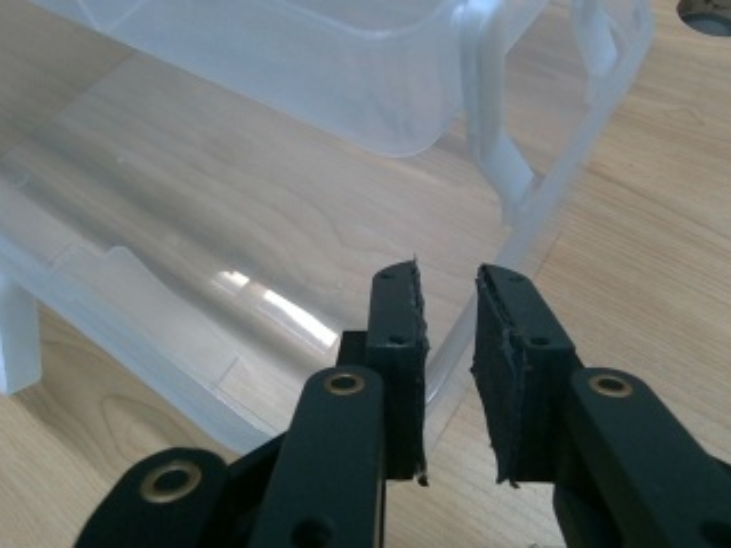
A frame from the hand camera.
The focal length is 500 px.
> Find the distance between the lowest tray at pixel <204, 263> and the camera. Answer in metres. A rough figure will do.
0.25 m.
> Find the distance between the point at <446, 199> and the camera. Answer in metres. A rough figure will do.
0.25 m.
> Find the distance between the point at <617, 318> and the camera. Answer in metres. A rough figure will do.
0.21 m.
